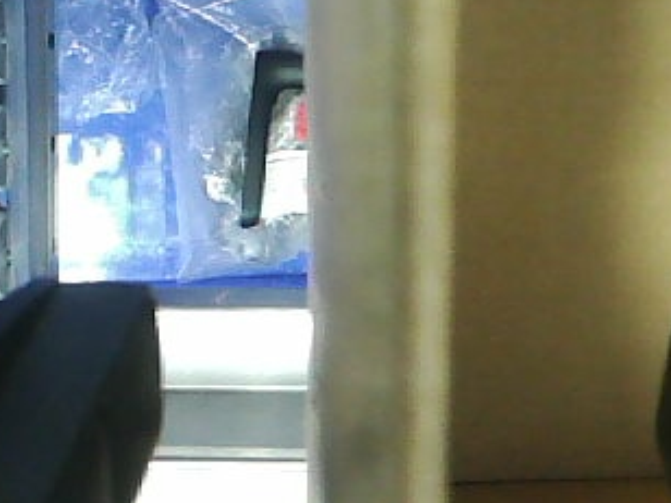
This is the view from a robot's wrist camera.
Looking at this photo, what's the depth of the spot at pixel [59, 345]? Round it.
About 0.10 metres.
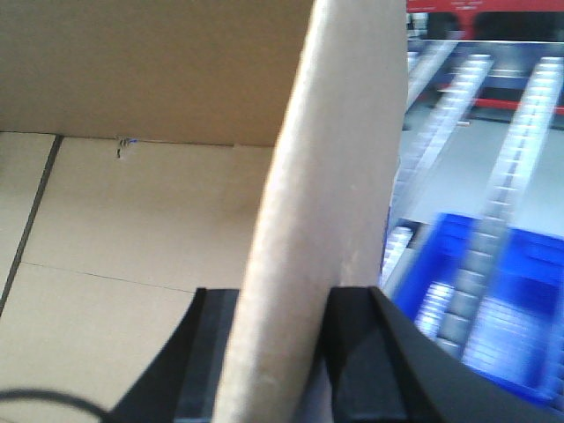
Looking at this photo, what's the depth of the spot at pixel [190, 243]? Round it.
About 0.35 metres.
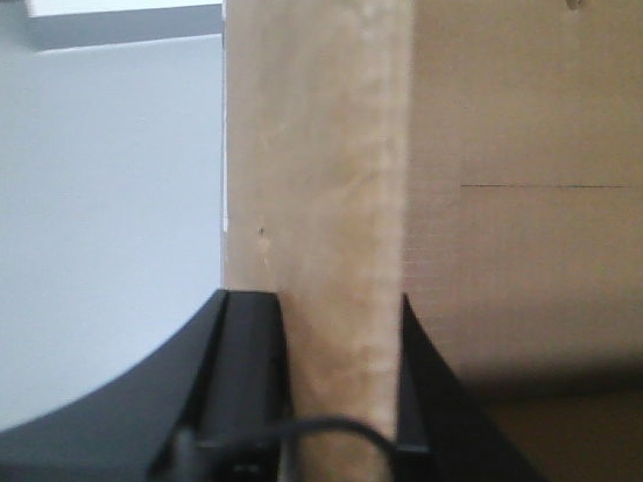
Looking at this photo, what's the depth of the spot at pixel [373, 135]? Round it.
About 0.07 metres.
